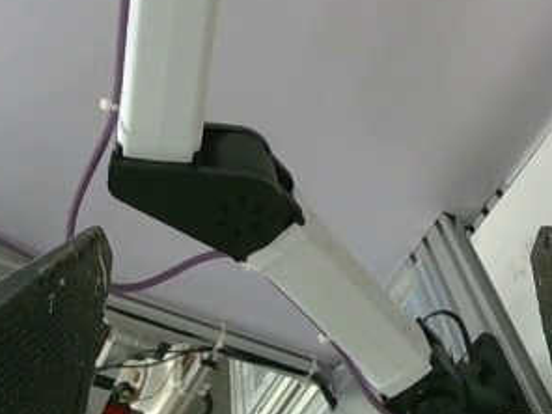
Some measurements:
What's the range from the camera to the spot at pixel (41, 226) in cm? Answer in a sentence. From the lens, the spot at pixel (41, 226) is about 91.8 cm away.
Tell me the distance between the spot at pixel (86, 383) and the spot at pixel (470, 299). (Unit: cm) Answer in a sentence. Going straight from the spot at pixel (86, 383) to the spot at pixel (470, 299) covers 74.8 cm.
Between the spot at pixel (403, 243) and the spot at pixel (86, 383), which is further from where the shot was taken? Answer in a sentence. Between the spot at pixel (86, 383) and the spot at pixel (403, 243), the one lying at greater depth is the spot at pixel (403, 243).
